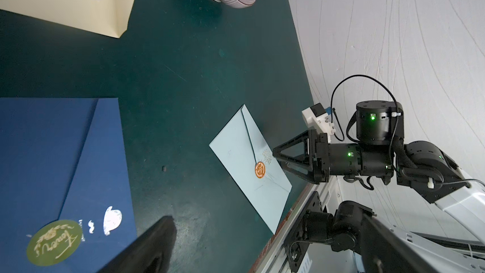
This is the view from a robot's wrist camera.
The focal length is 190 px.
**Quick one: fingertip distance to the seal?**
About 28.1 centimetres.

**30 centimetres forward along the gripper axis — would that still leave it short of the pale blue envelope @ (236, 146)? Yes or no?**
No.

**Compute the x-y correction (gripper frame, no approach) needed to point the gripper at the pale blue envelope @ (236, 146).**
Left: 5.7 centimetres; down: 10.0 centimetres.

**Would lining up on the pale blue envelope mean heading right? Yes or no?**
No.

